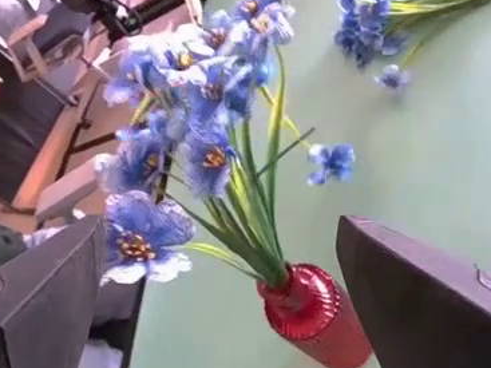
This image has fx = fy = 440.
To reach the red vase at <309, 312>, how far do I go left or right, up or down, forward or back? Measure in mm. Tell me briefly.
72 millimeters right, 147 millimeters down and 149 millimeters forward from the fingertips.
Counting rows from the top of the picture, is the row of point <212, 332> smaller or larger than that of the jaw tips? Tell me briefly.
The row number is larger for point <212, 332>.
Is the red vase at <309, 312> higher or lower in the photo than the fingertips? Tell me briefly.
The red vase at <309, 312> is lower in the photo.
